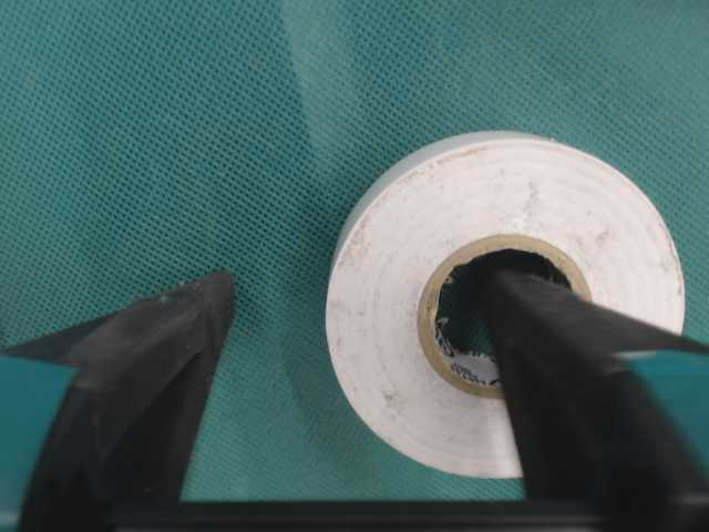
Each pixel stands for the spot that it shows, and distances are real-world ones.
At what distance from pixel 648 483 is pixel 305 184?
0.097m

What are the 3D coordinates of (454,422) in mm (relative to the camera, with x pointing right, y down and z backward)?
(24, 35, -152)

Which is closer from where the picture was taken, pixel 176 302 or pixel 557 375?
pixel 557 375

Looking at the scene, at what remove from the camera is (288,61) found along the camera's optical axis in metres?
0.151

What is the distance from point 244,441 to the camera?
17.4 cm

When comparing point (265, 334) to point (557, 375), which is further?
point (265, 334)

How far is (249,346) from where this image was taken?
0.551ft

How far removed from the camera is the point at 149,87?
0.152m

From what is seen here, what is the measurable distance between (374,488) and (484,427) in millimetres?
40

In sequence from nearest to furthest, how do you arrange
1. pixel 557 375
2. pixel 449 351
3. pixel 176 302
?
pixel 557 375 → pixel 176 302 → pixel 449 351

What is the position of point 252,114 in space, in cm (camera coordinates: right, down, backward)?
(-2.0, -3.2, -15.3)

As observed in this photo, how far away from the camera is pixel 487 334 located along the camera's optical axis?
15.3 centimetres

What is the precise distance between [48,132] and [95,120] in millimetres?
11

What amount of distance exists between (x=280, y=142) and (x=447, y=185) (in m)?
0.039

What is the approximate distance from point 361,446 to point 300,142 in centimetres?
7.6

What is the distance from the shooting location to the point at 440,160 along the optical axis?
0.138 metres

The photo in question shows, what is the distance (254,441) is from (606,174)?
0.338ft

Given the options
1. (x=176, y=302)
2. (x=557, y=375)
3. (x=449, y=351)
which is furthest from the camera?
(x=449, y=351)

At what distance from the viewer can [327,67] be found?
15.1 centimetres

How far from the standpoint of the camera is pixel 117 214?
15.9cm

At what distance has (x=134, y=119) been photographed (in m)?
0.154

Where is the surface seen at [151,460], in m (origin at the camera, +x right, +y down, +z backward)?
(-0.035, 0.036, -0.127)
